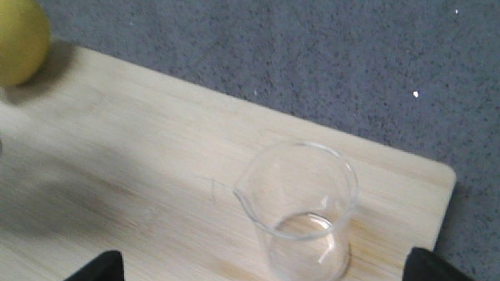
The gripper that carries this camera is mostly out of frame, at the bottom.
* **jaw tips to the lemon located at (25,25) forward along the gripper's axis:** 8.7 inches
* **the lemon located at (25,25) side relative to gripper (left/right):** left
